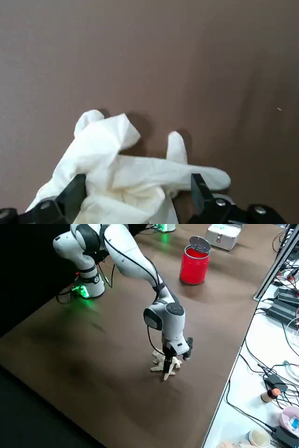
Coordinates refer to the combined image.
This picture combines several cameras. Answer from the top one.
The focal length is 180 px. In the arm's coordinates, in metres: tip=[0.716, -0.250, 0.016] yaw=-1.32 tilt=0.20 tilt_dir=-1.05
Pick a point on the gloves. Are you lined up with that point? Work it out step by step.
Gloves: pixel (102, 163)
Spot straight below the gripper: (140, 176)
Error right in the image ≈ -0.030 m
Error up in the image ≈ 0.020 m
Image right, in the arm's axes = (cos(yaw), sin(yaw)) = (cos(-1.32), sin(-1.32)) = (0.248, -0.969)
Image up, in the arm's axes = (-sin(yaw), cos(yaw)) = (0.969, 0.248)
Move = error right × image right + error up × image up = -0.030 × (0.248, -0.969) + 0.020 × (0.969, 0.248) = (0.012, 0.034) m
Target = tip + move = (0.716, -0.250) + (0.012, 0.034) = (0.728, -0.216) m
Distance to move = √(0.012² + 0.034²) = 0.036 m
Lined up (within 0.02 m)? 0.036 ≥ 0.02, so no
